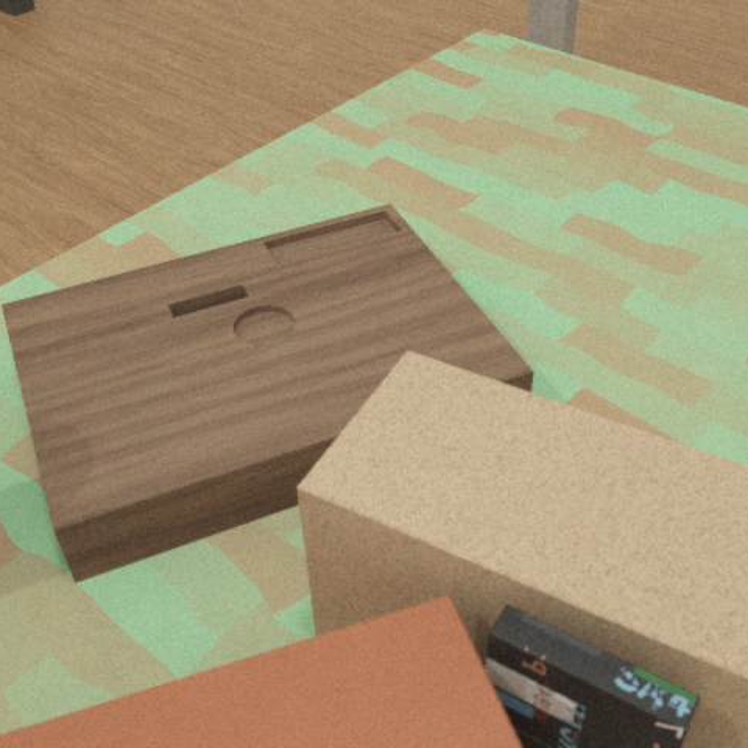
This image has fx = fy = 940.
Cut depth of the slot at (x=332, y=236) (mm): 5
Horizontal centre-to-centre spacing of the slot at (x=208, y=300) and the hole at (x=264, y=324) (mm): 33
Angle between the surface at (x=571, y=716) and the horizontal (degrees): 90
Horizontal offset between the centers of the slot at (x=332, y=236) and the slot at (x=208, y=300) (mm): 76
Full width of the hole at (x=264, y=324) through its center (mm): 28
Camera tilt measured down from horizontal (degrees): 42
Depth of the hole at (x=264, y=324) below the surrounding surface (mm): 3
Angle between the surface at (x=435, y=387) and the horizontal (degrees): 0
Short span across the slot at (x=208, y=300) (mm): 11
